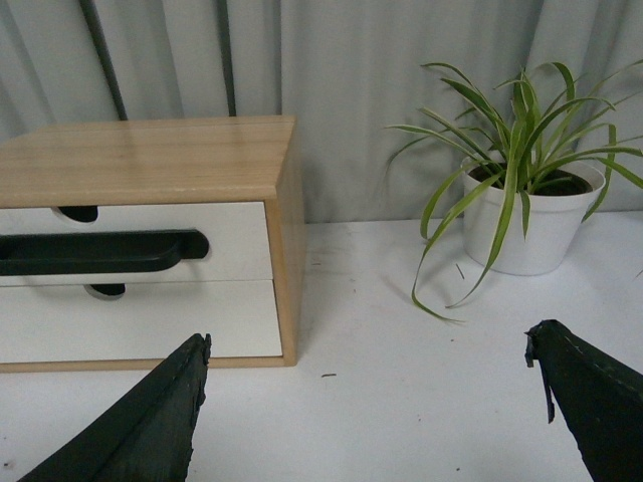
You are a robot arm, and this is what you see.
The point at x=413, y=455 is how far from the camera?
roughly 13.3 inches
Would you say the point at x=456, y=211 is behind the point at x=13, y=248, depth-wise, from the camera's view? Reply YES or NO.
YES
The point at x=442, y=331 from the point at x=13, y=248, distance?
roughly 17.2 inches
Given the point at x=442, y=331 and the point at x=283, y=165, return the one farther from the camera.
the point at x=442, y=331
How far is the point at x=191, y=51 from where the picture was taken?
roughly 20.7 inches
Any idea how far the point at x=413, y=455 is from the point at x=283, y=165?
roughly 11.1 inches
